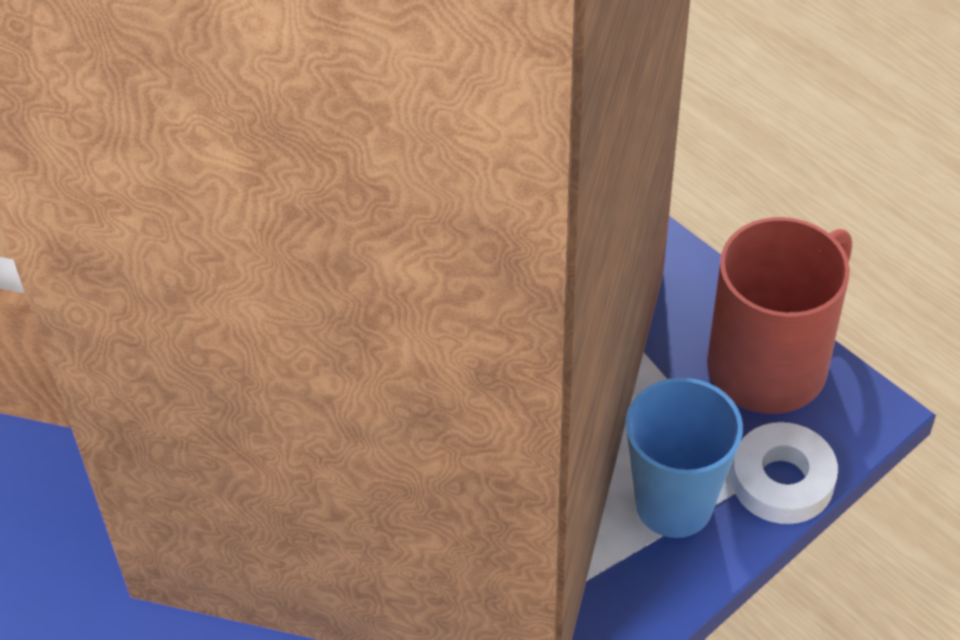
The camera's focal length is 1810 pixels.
Depth difference? pixel (712, 237) vs. pixel (387, 10). I need it in metres. About 1.45 m.
Depth difference? the cup seen at (682, 441) vs. pixel (415, 237). I need it in metres. About 0.40 m.
Along the viewing direction, how far away is pixel (94, 475)? I need it in metres. About 1.08 m.
Does the mug seen at (770, 342) or pixel (845, 333) sit farther from the camera? Pixel (845, 333).
Estimate depth: pixel (445, 629). I need it in metres. About 1.12 m.
Distance of pixel (838, 493) from the lens? I need it in metres. About 1.24 m.
